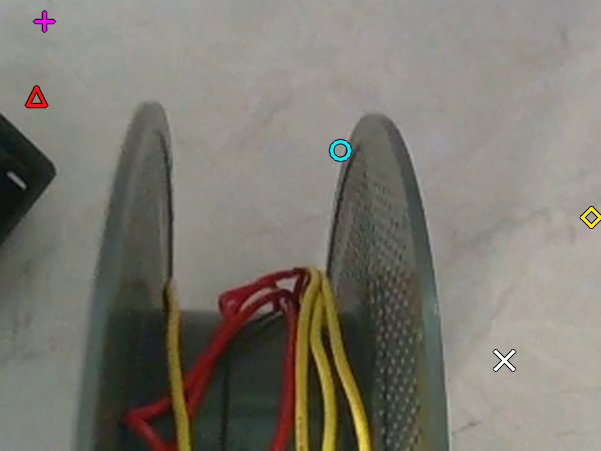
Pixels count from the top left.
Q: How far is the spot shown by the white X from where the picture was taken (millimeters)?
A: 365
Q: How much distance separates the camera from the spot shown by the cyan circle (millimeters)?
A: 397
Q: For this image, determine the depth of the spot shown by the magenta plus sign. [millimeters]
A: 410
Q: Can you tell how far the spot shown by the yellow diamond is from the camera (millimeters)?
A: 396
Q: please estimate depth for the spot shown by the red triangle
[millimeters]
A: 394
